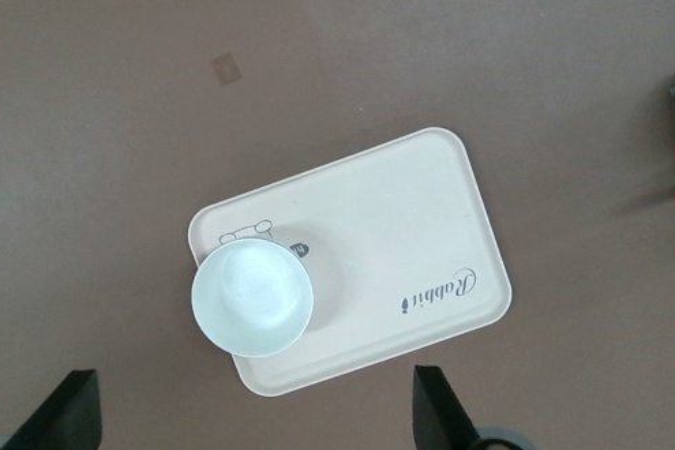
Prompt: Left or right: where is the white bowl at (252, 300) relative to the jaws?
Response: left

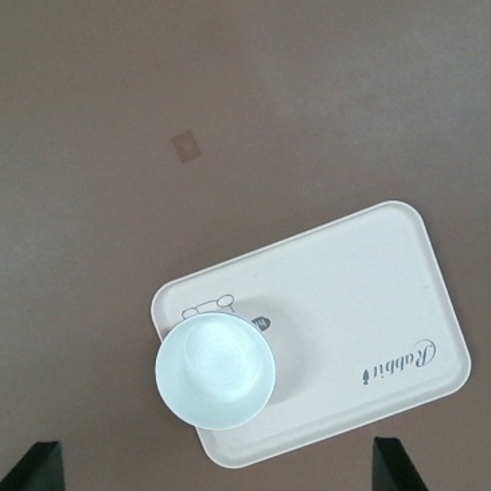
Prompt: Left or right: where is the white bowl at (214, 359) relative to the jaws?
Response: left

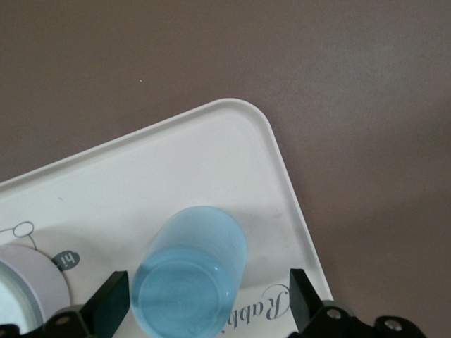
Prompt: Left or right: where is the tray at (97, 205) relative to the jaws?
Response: left

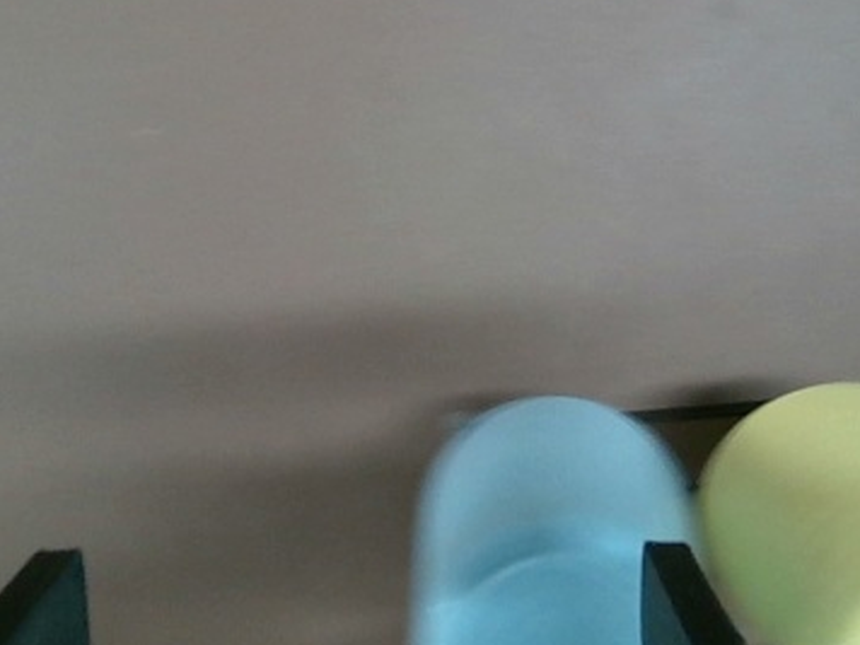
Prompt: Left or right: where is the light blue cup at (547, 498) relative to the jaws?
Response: right

